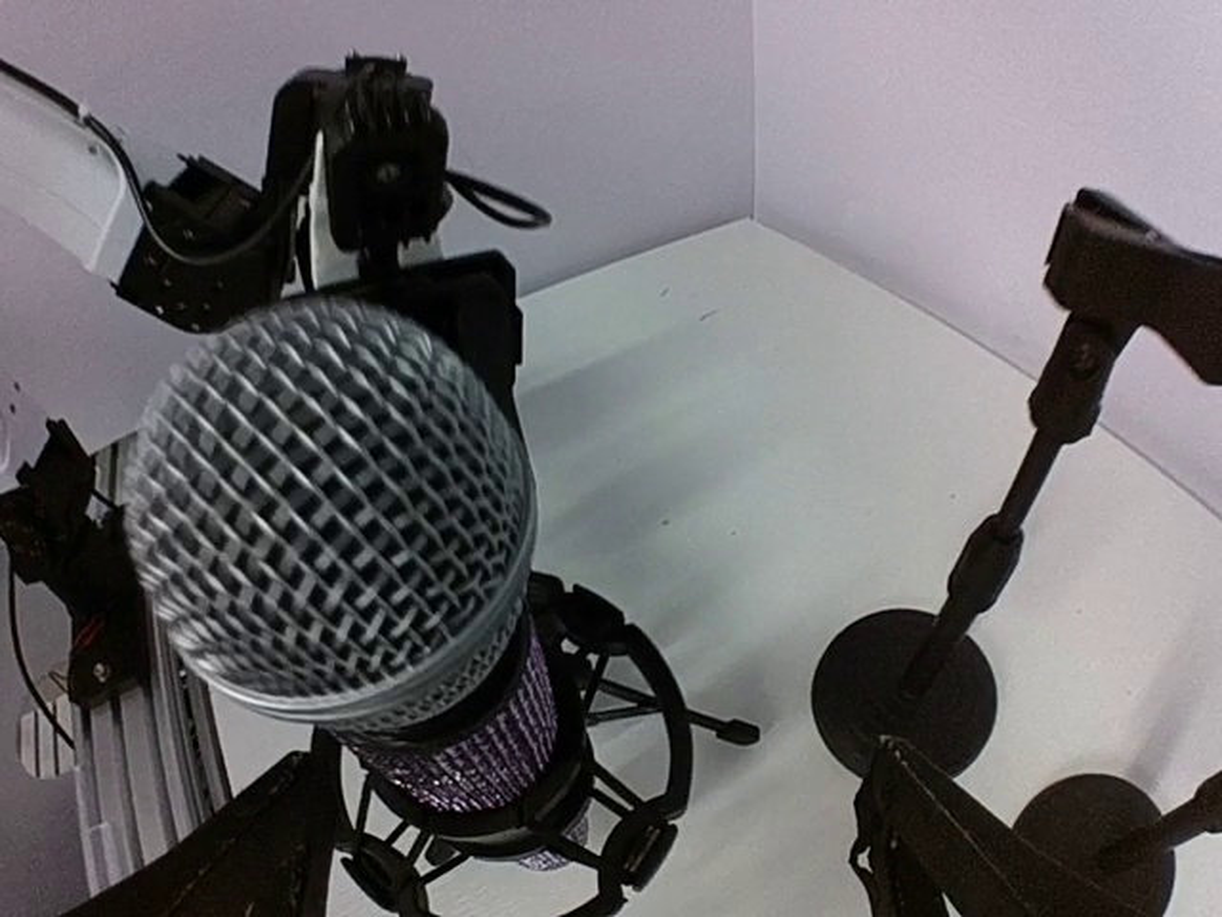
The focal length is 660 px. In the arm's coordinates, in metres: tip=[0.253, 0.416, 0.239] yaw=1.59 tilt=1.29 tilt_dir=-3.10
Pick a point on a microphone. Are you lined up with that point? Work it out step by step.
Microphone: at (333, 516)
Spot straight below the gripper: (625, 885)
Error right in the picture: about -0.021 m
Error up in the picture: about 0.008 m
Picture right, in the arm's axes = (cos(yaw), sin(yaw)) = (cos(1.59), sin(1.59)) = (-0.019, 1.000)
Picture up, in the arm's axes = (-sin(yaw), cos(yaw)) = (-1.000, -0.019)
Move = error right * picture right + error up * picture up = -0.021 * (-0.019, 1.000) + 0.008 * (-1.000, -0.019) = (-0.008, -0.021) m
Goal = tip + move = (0.253, 0.416) + (-0.008, -0.021) = (0.245, 0.395) m
Length of the move = sqrt((-0.008)^2 + (-0.021)^2) = 0.022 m
Lined up (within 0.02 m)? 0.022 >= 0.02, so no
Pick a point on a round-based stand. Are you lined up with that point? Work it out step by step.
Round-based stand: at (860, 705)
Spot straight below the gripper: (625, 885)
Error right in the picture: about 0.121 m
Error up in the picture: about 0.109 m
Picture right, in the arm's axes = (cos(yaw), sin(yaw)) = (cos(1.59), sin(1.59)) = (-0.019, 1.000)
Picture up, in the arm's axes = (-sin(yaw), cos(yaw)) = (-1.000, -0.019)
Move = error right * picture right + error up * picture up = 0.121 * (-0.019, 1.000) + 0.109 * (-1.000, -0.019) = (-0.111, 0.119) m
Goal = tip + move = (0.253, 0.416) + (-0.111, 0.119) = (0.142, 0.535) m
Length of the move = sqrt((-0.111)^2 + 0.119^2) = 0.163 m
Lined up (within 0.02 m)? 0.163 >= 0.02, so no
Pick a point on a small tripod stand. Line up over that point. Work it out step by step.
Small tripod stand: at (905, 673)
Spot straight below the gripper: (625, 885)
Error right in the picture: about 0.149 m
Error up in the picture: about 0.119 m
Picture right, in the arm's axes = (cos(yaw), sin(yaw)) = (cos(1.59), sin(1.59)) = (-0.019, 1.000)
Picture up, in the arm's axes = (-sin(yaw), cos(yaw)) = (-1.000, -0.019)
Move = error right * picture right + error up * picture up = 0.149 * (-0.019, 1.000) + 0.119 * (-1.000, -0.019) = (-0.122, 0.147) m
Goal = tip + move = (0.253, 0.416) + (-0.122, 0.147) = (0.131, 0.563) m
Length of the move = sqrt((-0.122)^2 + 0.147^2) = 0.191 m
Lined up to begin with (within 0.02 m)? 0.191 >= 0.02, so no
